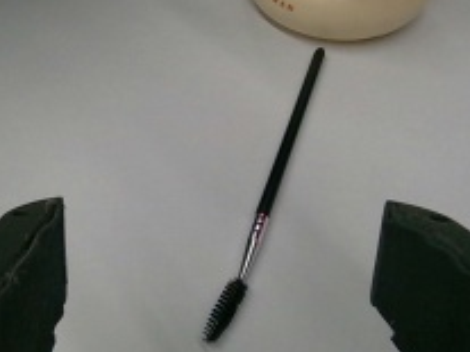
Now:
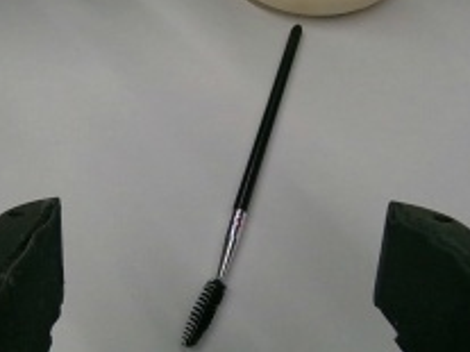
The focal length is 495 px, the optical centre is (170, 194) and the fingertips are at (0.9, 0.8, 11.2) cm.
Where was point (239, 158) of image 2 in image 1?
[261, 168]
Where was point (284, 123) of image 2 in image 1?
[307, 137]
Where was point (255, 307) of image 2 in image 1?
[275, 308]
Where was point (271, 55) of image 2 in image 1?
[294, 76]
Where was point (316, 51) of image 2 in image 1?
[338, 72]
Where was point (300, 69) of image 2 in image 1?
[323, 89]
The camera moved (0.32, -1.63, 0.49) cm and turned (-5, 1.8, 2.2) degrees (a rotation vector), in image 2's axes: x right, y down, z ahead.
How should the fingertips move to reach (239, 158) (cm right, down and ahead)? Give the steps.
Same point in image 1: (261, 168)
Lens distortion: small
Corrected for the turn = (261, 168) rotated by (5, -1.8, -2.2) degrees = (244, 121)
Shift in y = 121 - 158 = -37 px
Pixels from centre = 121 - 194 = -73 px
Depth = (focal length · move down - pixels from centre · move ahead) / shift = (495 · (-1.63) - (-73) · 0.49) / (-37) = (-806.85 - (-35.77)) / (-37) = -771.08 / (-37) = 20.8 cm
Right of the camera = (x - centre x) · depth / focal length = (239 - 170) · 20.8 / 495 = 2.9 cm
Down from the camera = (y - centre y) · depth / focal length = (158 - 194) · 20.8 / 495 = -1.5 cm
Offset = (right, down, depth) - fingertips = (2.9, -1.5, 20.8) - (0.9, 0.8, 11.2) = (2.0, -2.3, 9.6) cm
Between the fingers? no
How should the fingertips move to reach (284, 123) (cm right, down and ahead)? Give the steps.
Same point in image 1: (307, 137)
Lens distortion: small
Corrected for the turn = (307, 137) rotated by (5, -1.8, -2.2) degrees = (289, 88)
Shift in y = 88 - 123 = -35 px
Pixels from centre = 88 - 194 = -106 px
Depth = (focal length · move down - pixels from centre · move ahead) / shift = (495 · (-1.63) - (-106) · 0.49) / (-35) = (-806.85 - (-51.94)) / (-35) = -754.91 / (-35) = 21.6 cm
Right of the camera = (x - centre x) · depth / focal length = (284 - 170) · 21.6 / 495 = 5.0 cm
Down from the camera = (y - centre y) · depth / focal length = (123 - 194) · 21.6 / 495 = -3.1 cm
Offset = (right, down, depth) - fingertips = (5.0, -3.1, 21.6) - (0.9, 0.8, 11.2) = (4.1, -3.9, 10.4) cm
Between the fingers? no
